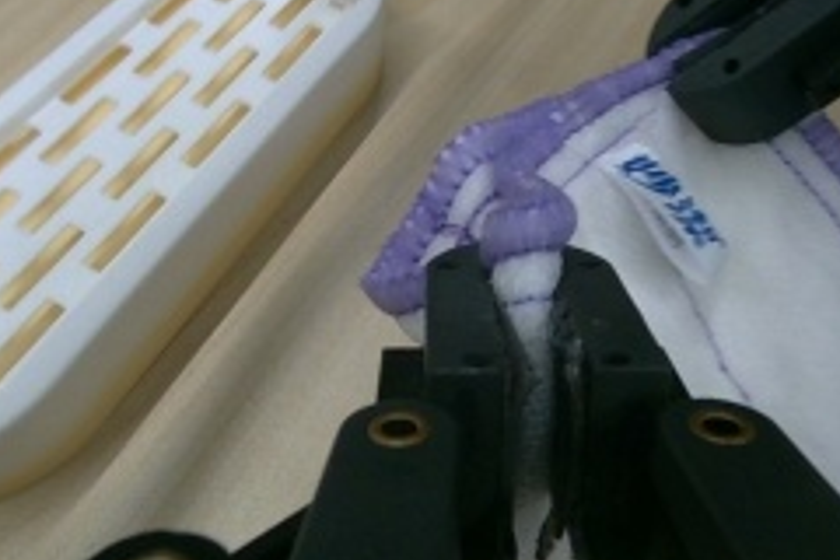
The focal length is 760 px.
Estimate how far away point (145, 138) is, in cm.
17.2
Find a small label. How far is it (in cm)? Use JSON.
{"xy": [680, 225], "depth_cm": 10.9}
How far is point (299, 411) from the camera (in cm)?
15.4
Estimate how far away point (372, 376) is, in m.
0.16
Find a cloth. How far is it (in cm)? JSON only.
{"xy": [799, 295], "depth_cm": 10.6}
